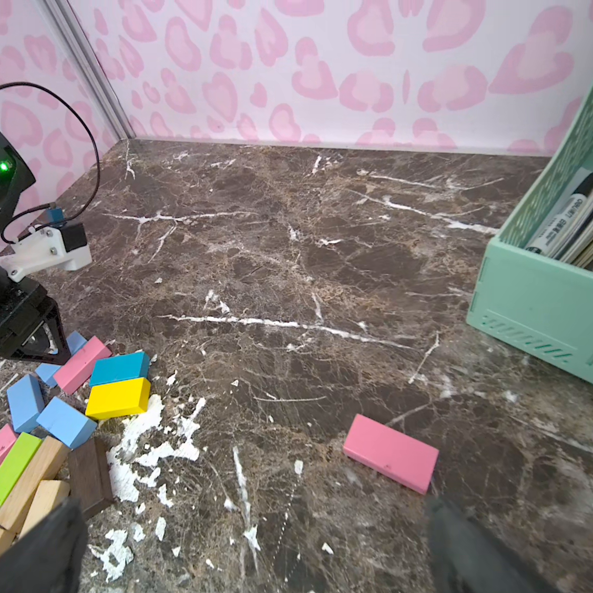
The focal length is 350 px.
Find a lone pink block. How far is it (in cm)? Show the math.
Pixel: (389, 454)
Opposite edges: (381, 473), (401, 433)
Size in the image = sqrt((401 - 381)^2 + (473 - 433)^2) = 45 px
Actual size: about 3.1 cm
Distance from the camera = focal length * actual size / size in the image = 350 * 3.1 / 45 = 24.1 cm
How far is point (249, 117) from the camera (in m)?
0.611
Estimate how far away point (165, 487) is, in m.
0.304
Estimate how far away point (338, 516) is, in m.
0.255
